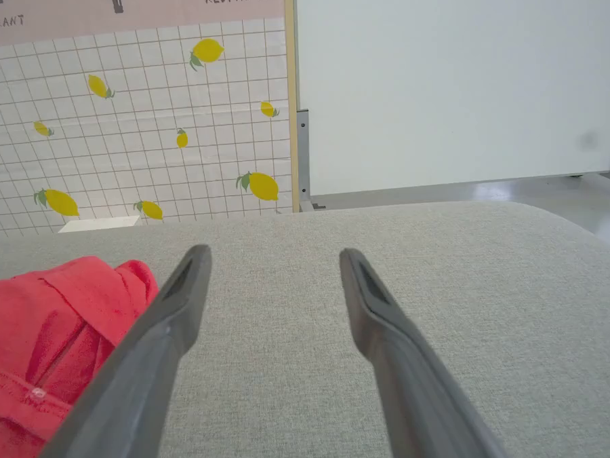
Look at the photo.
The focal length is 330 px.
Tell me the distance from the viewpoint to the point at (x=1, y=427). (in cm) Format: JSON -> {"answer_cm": 14.5}
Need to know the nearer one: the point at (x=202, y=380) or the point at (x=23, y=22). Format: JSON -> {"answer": "point at (x=202, y=380)"}
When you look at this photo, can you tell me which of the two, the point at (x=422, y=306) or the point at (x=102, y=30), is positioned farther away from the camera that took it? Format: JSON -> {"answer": "point at (x=102, y=30)"}
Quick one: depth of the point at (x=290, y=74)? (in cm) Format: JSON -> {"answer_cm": 82.0}
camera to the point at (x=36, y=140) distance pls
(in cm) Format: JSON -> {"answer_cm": 79.4}
